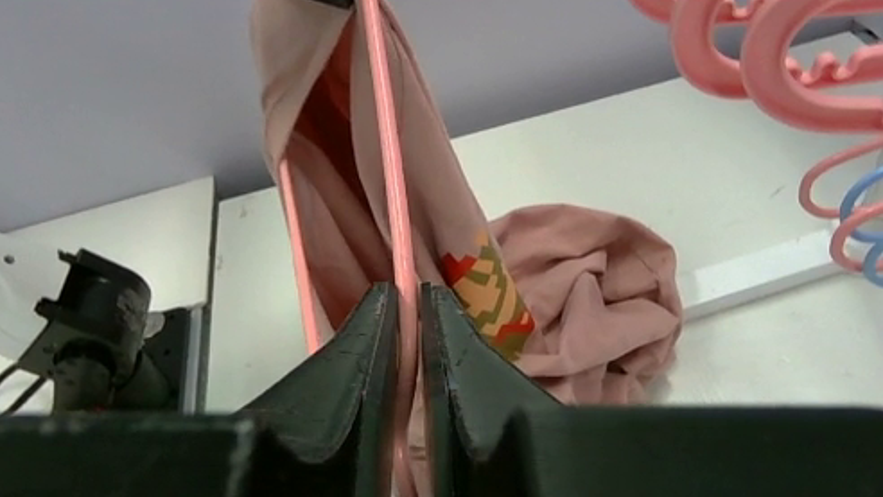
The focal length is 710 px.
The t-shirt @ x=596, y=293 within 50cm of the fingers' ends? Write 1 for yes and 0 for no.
1
